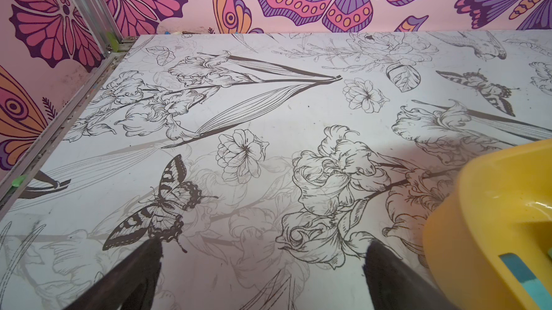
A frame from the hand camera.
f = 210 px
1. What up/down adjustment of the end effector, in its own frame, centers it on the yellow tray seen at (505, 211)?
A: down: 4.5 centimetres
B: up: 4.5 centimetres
A
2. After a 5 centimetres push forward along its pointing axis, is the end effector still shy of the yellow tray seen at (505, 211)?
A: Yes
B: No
A
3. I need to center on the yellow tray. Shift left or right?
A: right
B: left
A
